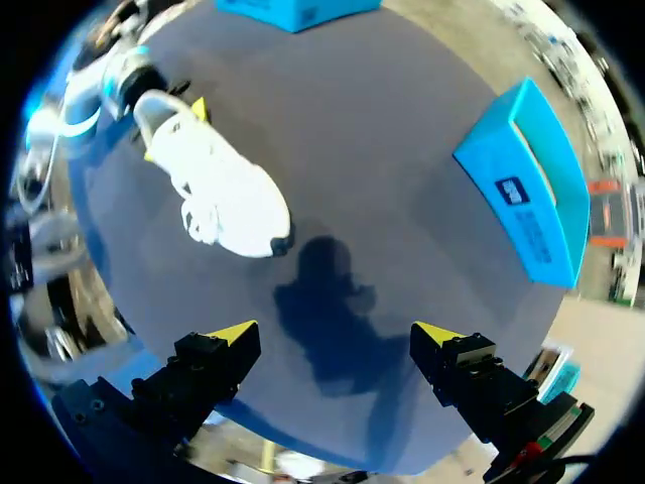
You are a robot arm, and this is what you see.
the spot at pixel (374,106) distance from lens (cm): 28.8
distance camera to the spot at pixel (286,81) (cm): 26.7
the spot at pixel (307,187) distance from lens (cm): 28.0
straight-line distance the spot at pixel (307,187) to the spot at pixel (409,88) (cm): 27.7
the spot at pixel (450,239) or the spot at pixel (250,164) farther away: spot at pixel (450,239)
